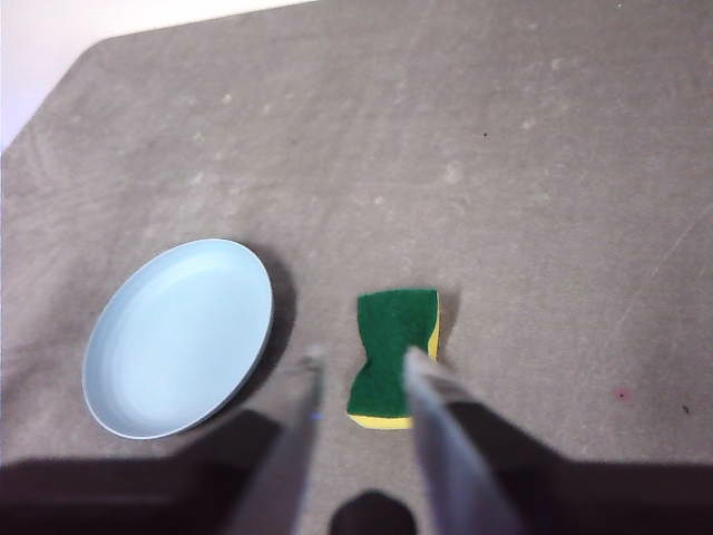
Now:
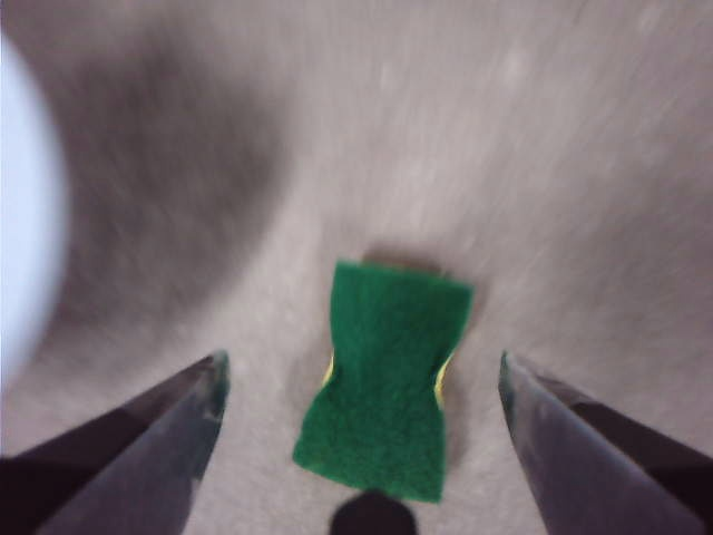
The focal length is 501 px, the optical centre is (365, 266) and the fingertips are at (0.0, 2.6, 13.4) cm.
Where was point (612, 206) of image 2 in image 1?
[525, 233]
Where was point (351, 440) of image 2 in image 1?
[379, 392]
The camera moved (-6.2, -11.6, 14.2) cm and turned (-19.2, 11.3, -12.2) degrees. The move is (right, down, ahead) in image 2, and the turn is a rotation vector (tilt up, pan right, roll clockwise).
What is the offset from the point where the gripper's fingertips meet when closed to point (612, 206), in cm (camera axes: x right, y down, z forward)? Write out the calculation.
Same point in image 1: (525, 233)
Lens distortion: small
Without the rotation = (525, 233) rotated by (19.2, -11.3, 12.2) degrees = (450, 87)
Parallax in x = 450 - 612 = -162 px
Pixels from centre = 450 - 365 = 85 px
Depth = (focal length * move right - pixels from centre * move ahead) / parallax = (501 * (-6.2) - 85 * 14.2) / (-162) = (-3106.2 - 1207) / (-162) = -4313.2 / (-162) = 26.6 cm
Right of the camera: about 13.0 cm
Down from the camera: about -3.1 cm
Offset = (right, down, depth) - fingertips = (13.0, -3.1, 26.6) - (0.0, 2.6, 13.4) = (13.0, -5.7, 13.2) cm
Between the fingers? no
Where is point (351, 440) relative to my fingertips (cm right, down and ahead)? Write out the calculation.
Same point in image 1: (379, 392)
Lens distortion: small
Without the rotation = (379, 392) rotated by (19.2, -11.3, 12.2) degrees = (271, 212)
Parallax in y = 212 - 440 = -228 px
Pixels from centre = 212 - 266 = -54 px
Depth = (focal length * move down - pixels from centre * move ahead) / parallax = (501 * (-11.6) - (-54) * 14.2) / (-228) = (-5811.6 - (-766.8)) / (-228) = -5044.8 / (-228) = 22.1 cm
Right of the camera = (x - centre x) * depth / focal length = (351 - 365) * 22.1 / 501 = -0.6 cm
Down from the camera = (y - centre y) * depth / focal length = (440 - 266) * 22.1 / 501 = 7.7 cm
Offset = (right, down, depth) - fingertips = (-0.6, 7.7, 22.1) - (0.0, 2.6, 13.4) = (-0.6, 5.1, 8.7) cm
Between the fingers? no
